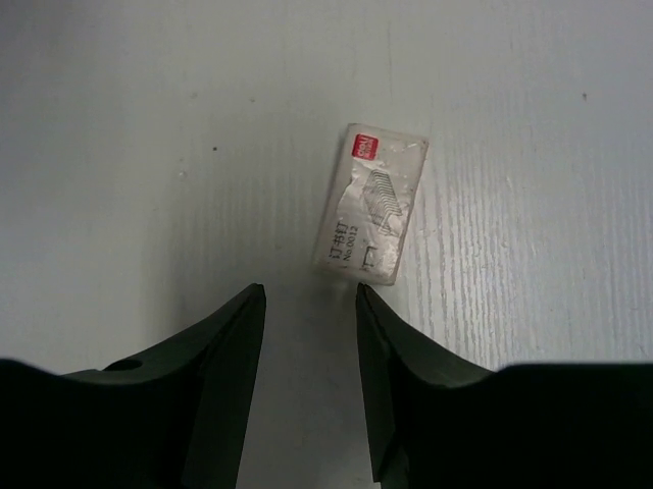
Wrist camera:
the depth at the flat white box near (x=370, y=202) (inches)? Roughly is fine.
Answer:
About 6 inches from the camera.
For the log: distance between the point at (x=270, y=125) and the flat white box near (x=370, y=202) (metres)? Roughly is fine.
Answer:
I get 0.05 metres.
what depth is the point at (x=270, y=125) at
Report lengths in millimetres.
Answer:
Depth: 162 millimetres.
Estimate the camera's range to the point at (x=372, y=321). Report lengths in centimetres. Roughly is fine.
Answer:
11 centimetres or so.
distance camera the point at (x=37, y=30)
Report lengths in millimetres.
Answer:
174 millimetres from the camera.
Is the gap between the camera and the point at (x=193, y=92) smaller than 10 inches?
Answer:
Yes.
